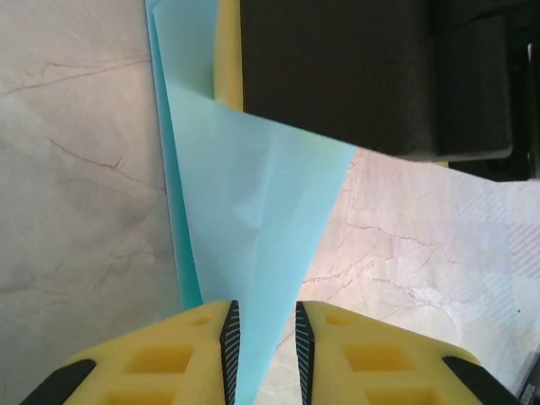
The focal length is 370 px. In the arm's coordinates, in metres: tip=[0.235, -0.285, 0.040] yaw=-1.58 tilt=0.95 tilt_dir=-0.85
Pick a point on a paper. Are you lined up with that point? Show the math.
Paper: pixel (262, 179)
Where the gripper would land if it went straight down: (208, 305)
Gap right in the image ≈ 0.020 m
Gap up in the image ≈ 0.038 m
Image right, in the arm's axes = (cos(yaw), sin(yaw)) = (cos(-1.58), sin(-1.58)) = (-0.009, -1.000)
Image up, in the arm's axes = (-sin(yaw), cos(yaw)) = (1.000, -0.009)
Move = gap right × image right + gap up × image up = 0.020 × (-0.009, -1.000) + 0.038 × (1.000, -0.009) = (0.038, -0.020) m
Goal = tip + move = (0.235, -0.285) + (0.038, -0.020) = (0.273, -0.305) m
Length of the move = √(0.038² + (-0.020)²) = 0.043 m
Lined up (within 0.02 m)? 0.043 ≥ 0.02, so no
